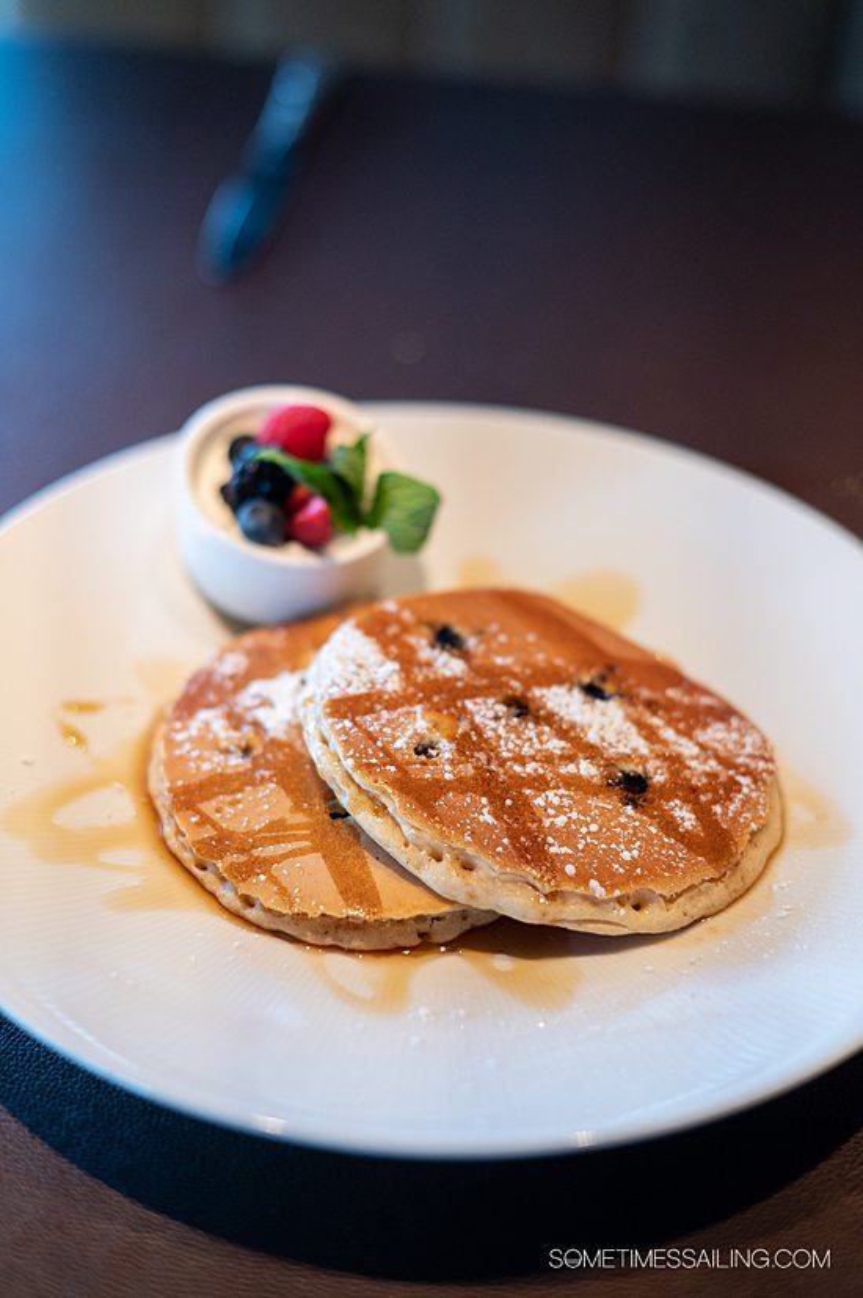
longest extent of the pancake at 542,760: 11.2 cm.
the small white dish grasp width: 6.1 cm.
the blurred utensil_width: 2.2 cm.
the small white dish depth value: 50.3 cm.
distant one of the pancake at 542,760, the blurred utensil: The blurred utensil.
